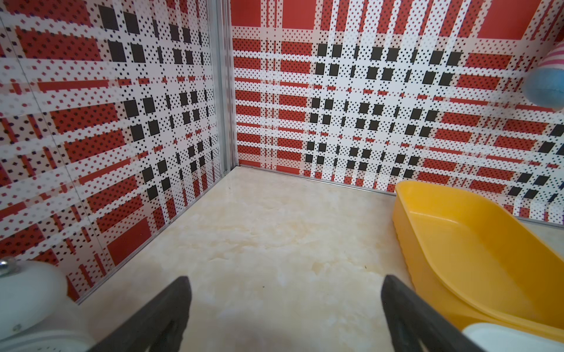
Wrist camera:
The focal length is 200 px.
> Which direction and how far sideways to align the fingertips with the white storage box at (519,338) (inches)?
7.3 inches right
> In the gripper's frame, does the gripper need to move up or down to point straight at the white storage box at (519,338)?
down
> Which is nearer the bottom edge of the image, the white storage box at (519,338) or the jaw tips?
the white storage box at (519,338)
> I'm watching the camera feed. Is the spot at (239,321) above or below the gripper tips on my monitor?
below
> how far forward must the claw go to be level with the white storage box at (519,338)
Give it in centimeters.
2.1 centimeters
